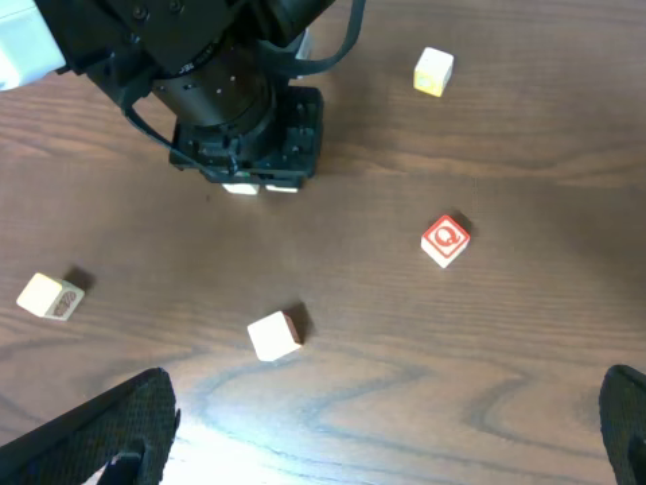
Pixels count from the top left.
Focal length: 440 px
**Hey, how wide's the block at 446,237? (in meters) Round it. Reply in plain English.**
Somewhere near 0.04 m.

